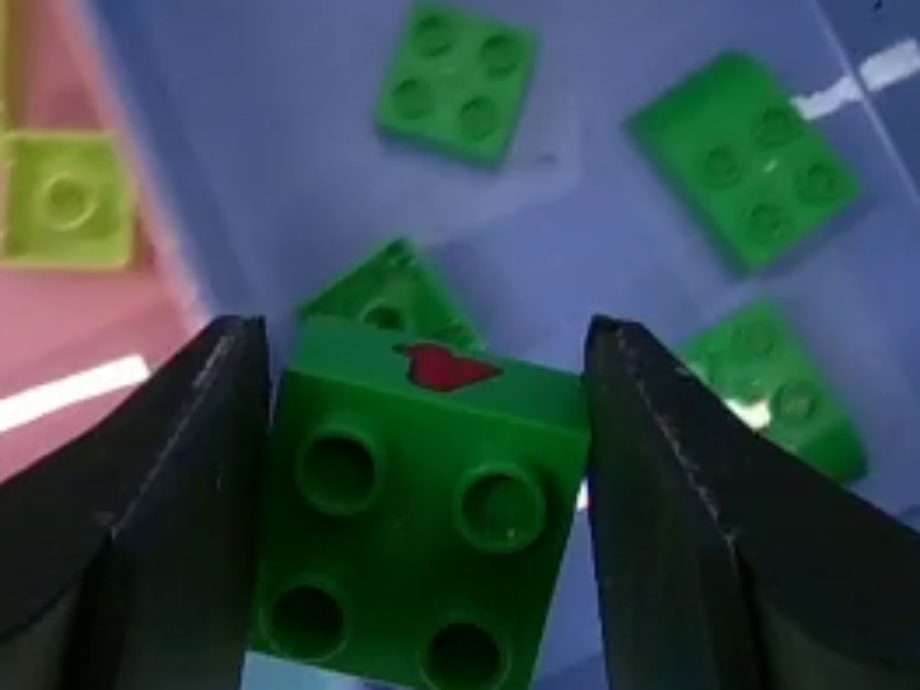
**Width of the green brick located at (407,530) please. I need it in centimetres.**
2.9 cm

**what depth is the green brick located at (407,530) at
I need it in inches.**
5.2 in

